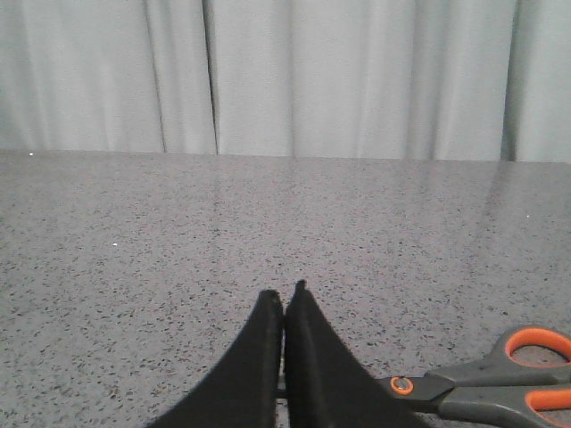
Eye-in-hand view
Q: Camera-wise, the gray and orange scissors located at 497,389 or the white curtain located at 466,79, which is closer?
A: The gray and orange scissors
